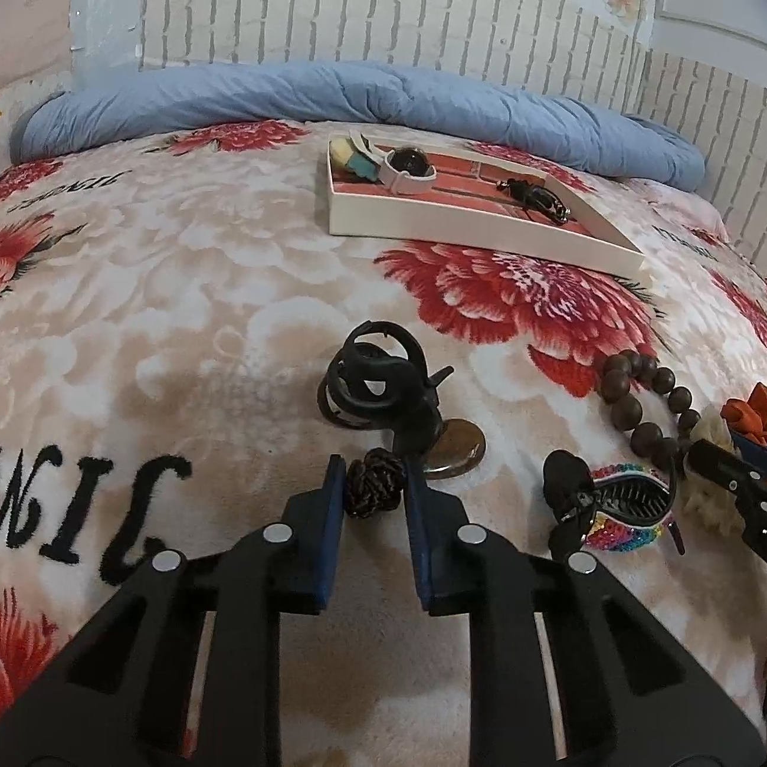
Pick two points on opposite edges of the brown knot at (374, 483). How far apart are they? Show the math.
Actual span ≈ 2.4 cm
Edge pixels: (371, 516), (378, 447)
Span in the image = √((378 − 371)² + (516 − 447)²) = 69 px
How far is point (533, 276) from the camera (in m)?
0.262
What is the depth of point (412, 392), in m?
0.128
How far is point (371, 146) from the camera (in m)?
0.367
